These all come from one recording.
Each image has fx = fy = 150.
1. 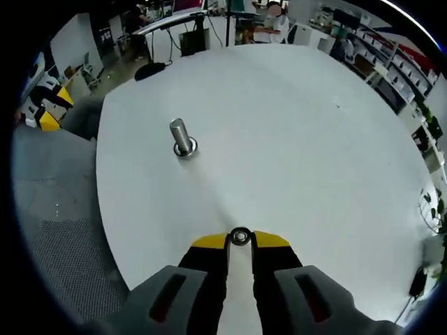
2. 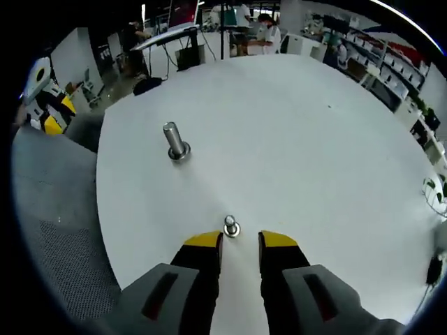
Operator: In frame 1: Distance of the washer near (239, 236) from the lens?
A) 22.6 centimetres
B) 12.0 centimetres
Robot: B) 12.0 centimetres
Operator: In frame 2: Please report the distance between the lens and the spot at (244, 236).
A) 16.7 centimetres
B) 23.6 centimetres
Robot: A) 16.7 centimetres
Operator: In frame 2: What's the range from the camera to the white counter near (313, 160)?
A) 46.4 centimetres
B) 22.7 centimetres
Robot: B) 22.7 centimetres
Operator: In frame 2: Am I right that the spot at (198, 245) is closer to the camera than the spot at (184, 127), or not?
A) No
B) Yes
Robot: B) Yes
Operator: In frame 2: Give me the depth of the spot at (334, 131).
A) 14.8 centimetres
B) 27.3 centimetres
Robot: B) 27.3 centimetres
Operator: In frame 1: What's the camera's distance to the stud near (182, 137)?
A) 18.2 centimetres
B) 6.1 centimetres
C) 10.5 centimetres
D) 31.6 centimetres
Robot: A) 18.2 centimetres
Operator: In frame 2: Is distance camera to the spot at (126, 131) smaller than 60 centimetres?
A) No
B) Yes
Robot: B) Yes
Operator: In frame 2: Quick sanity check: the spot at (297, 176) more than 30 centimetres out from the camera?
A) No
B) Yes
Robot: A) No
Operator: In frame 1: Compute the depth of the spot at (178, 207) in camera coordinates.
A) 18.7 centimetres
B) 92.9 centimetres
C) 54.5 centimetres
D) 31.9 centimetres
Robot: A) 18.7 centimetres
